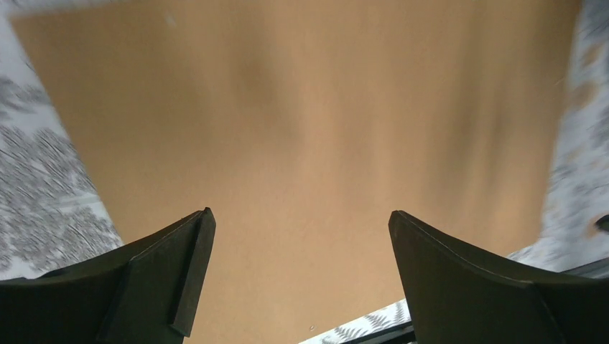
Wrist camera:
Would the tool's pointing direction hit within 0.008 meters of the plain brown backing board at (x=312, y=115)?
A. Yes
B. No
B
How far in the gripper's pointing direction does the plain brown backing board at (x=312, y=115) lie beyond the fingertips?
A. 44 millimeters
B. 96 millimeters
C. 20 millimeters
B
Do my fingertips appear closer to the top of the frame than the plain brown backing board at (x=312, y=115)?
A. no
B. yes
A
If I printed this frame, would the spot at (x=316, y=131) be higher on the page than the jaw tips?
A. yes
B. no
A
